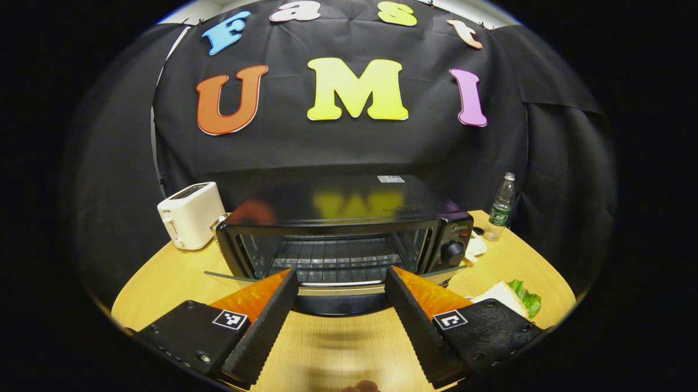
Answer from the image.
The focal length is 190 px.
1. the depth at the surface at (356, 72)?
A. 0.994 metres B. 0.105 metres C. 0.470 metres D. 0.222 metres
C
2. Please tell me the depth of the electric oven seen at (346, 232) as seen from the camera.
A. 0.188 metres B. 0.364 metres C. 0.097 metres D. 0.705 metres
A
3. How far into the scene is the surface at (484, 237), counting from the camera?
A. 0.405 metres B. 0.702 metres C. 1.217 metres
A
